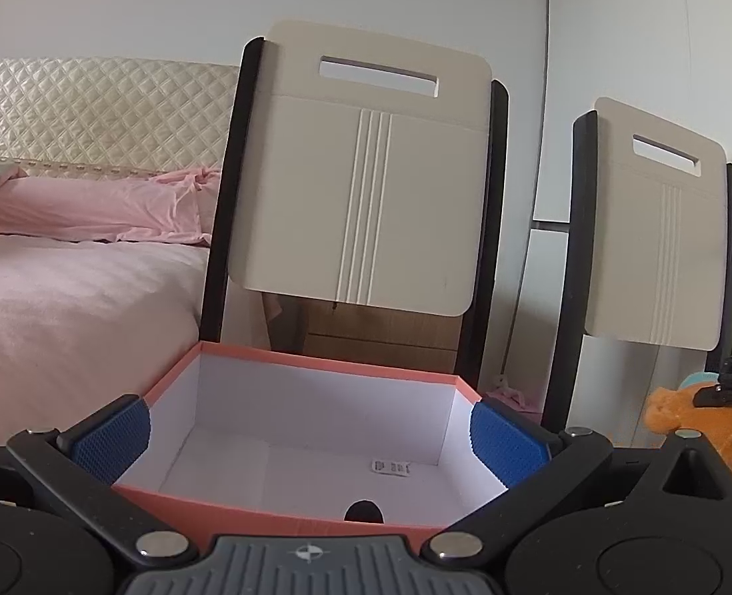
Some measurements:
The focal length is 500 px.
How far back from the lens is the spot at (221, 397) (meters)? It's roughly 0.532 m from the lens.
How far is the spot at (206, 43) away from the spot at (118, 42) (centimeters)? Estimated: 27.9 cm.
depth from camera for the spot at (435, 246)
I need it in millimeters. It's 579 mm away.
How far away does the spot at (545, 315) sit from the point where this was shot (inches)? Maybe 52.9 in.
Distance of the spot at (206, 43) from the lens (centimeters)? Close to 126.2 cm.
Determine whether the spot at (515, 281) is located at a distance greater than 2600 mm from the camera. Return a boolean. False
